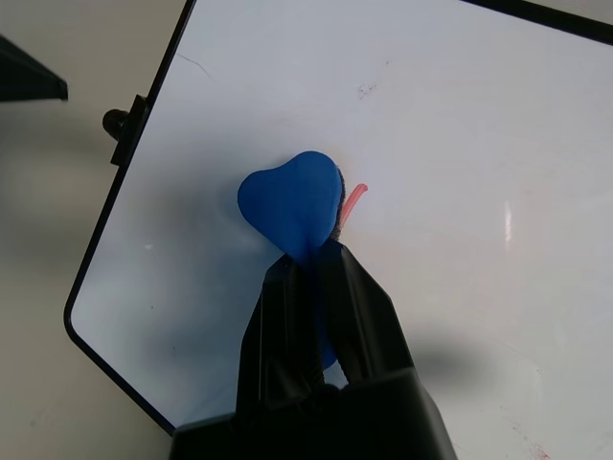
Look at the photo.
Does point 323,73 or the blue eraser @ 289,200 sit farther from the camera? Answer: point 323,73
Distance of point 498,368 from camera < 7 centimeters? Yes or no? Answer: no
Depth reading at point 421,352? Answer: 14.2 centimeters
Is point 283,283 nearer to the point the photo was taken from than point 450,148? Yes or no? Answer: yes
